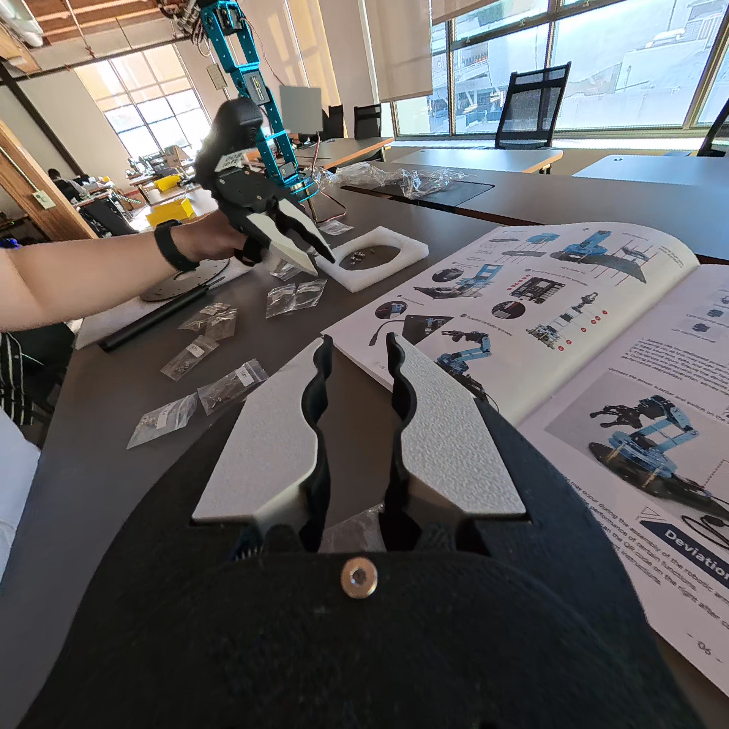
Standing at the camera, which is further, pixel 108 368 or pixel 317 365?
pixel 108 368

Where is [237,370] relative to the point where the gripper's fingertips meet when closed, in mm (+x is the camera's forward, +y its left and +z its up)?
(156, 127, -19)

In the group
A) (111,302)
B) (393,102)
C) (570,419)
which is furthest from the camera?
(393,102)

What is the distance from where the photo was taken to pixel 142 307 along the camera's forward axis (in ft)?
1.582

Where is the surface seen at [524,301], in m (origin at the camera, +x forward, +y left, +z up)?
(0.257, -0.134, 0.053)

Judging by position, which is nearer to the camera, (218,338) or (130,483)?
(130,483)

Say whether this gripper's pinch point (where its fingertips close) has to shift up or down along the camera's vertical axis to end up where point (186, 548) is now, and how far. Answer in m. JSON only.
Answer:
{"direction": "down", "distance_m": 0.048}

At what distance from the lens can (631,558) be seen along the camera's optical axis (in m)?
0.139

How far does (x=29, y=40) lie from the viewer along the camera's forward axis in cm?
454.5

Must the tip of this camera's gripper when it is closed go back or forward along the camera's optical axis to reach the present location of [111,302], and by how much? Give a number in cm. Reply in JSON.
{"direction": "forward", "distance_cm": 26.0}

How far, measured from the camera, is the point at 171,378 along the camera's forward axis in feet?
1.087

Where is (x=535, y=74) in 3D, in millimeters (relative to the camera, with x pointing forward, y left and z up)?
(2040, -1138, 1931)

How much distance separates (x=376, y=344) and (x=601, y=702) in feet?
0.832

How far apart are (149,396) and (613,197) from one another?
0.603m

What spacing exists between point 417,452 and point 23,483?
1.182ft

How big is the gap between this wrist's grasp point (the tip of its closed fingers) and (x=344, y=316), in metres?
0.195

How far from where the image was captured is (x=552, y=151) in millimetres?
1764

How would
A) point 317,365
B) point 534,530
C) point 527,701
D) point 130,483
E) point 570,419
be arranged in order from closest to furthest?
point 527,701 < point 534,530 < point 317,365 < point 570,419 < point 130,483

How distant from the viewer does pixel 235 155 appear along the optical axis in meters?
0.349

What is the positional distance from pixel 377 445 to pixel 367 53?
570.4cm

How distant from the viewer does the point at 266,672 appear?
0.041 meters

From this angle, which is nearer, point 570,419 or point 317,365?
point 317,365

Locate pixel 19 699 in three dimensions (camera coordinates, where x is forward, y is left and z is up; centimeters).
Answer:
(15.6, 17.6, -17.1)

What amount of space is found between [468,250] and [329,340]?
310 millimetres

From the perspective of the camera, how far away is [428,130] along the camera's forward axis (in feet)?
14.037

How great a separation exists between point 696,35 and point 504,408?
3.666 m

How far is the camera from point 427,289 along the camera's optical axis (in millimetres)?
335
